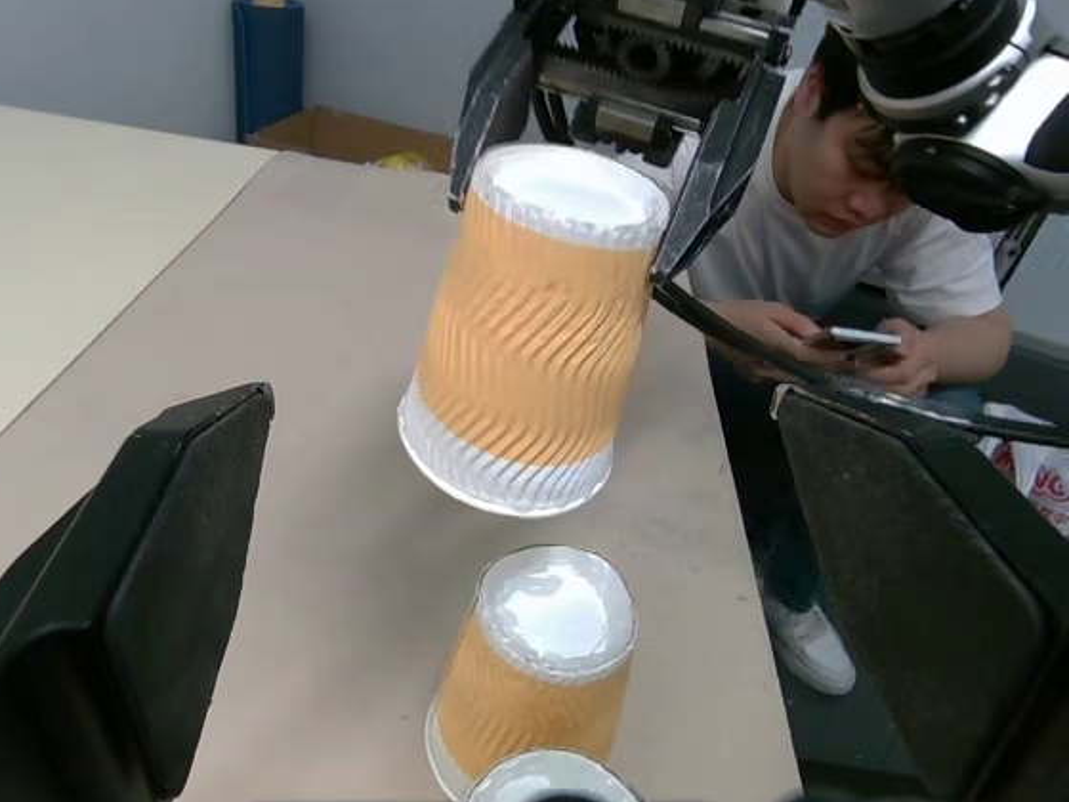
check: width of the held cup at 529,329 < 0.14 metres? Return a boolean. True
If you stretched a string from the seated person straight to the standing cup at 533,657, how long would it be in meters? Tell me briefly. Just about 0.891 metres.
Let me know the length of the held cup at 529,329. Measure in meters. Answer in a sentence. I'd put the held cup at 529,329 at 0.108 metres.
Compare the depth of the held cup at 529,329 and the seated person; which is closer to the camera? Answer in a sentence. It's the held cup.
